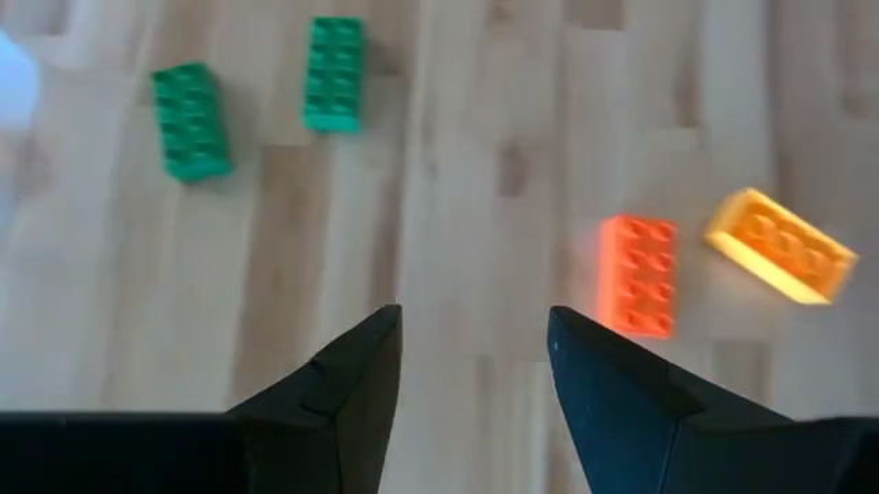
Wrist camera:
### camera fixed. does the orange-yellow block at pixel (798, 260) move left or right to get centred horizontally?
left

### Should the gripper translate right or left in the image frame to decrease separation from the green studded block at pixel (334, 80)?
left

